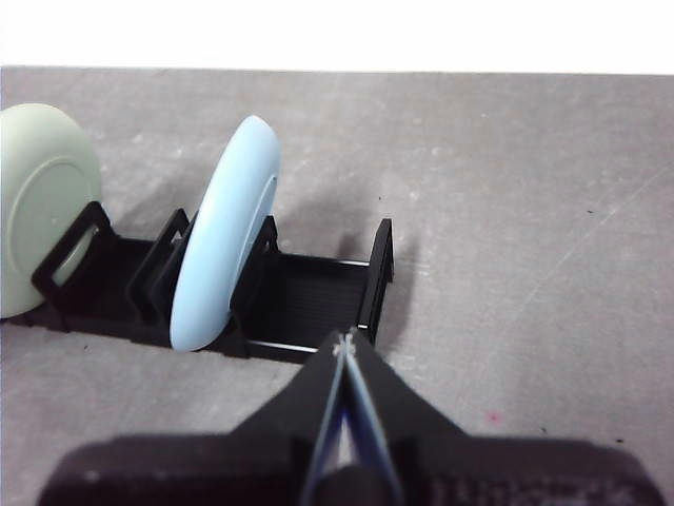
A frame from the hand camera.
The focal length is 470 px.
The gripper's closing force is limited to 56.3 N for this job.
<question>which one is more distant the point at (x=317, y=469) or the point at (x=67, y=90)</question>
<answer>point at (x=67, y=90)</answer>
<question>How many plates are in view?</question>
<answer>Two</answer>
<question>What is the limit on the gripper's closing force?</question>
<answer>The closing force is limited to 56.3 N.</answer>
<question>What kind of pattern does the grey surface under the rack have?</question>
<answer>Mottled, with small specks</answer>
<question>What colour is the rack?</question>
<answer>Black</answer>
